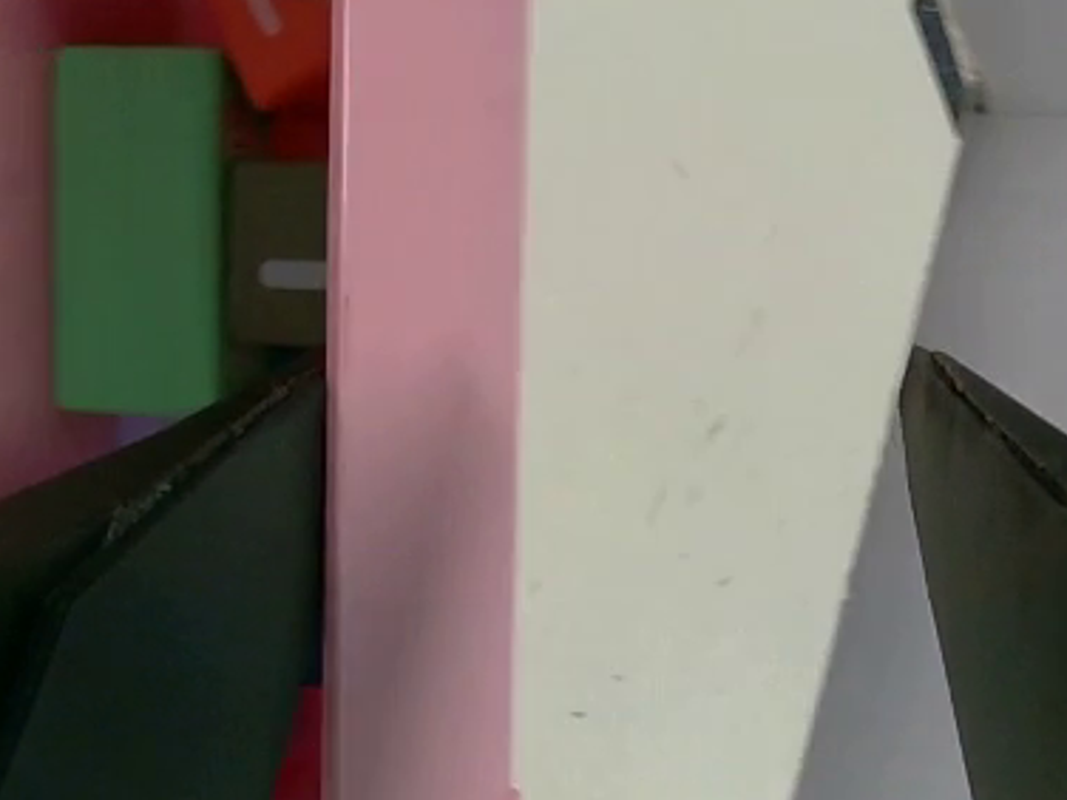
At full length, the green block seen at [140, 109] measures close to 0.054m.
